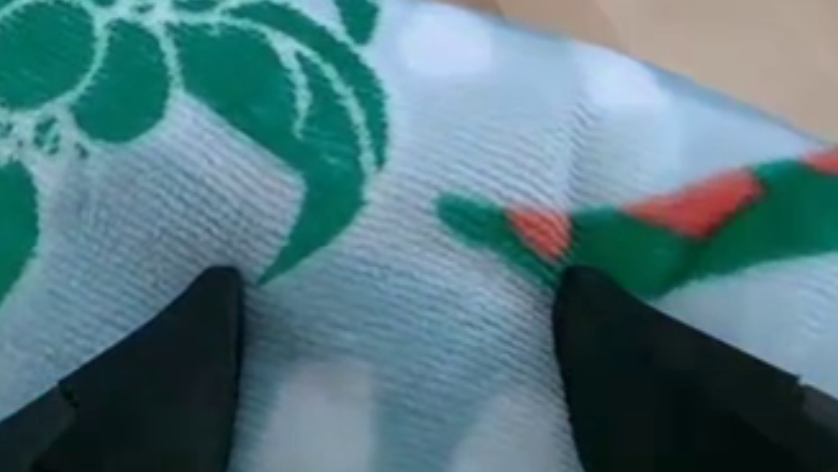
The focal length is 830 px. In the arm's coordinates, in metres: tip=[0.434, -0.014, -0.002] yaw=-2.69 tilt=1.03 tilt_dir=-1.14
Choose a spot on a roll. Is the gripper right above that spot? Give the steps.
Roll: pixel (377, 268)
Where the gripper would land: (409, 326)
Offset right in the image ≈ -0.005 m
Offset up in the image ≈ 0.007 m
Image right, in the arm's axes = (cos(yaw), sin(yaw)) = (cos(-2.69), sin(-2.69)) = (-0.900, -0.436)
Image up, in the arm's axes = (-sin(yaw), cos(yaw)) = (0.436, -0.900)
Move = offset right × image right + offset up × image up = -0.005 × (-0.900, -0.436) + 0.007 × (0.436, -0.900) = (0.008, -0.004) m
Goal = tip + move = (0.434, -0.014) + (0.008, -0.004) = (0.442, -0.018) m
Distance to move = √(0.008² + (-0.004)²) = 0.009 m
Lined up (within 0.02 m)? 0.009 < 0.02, so yes
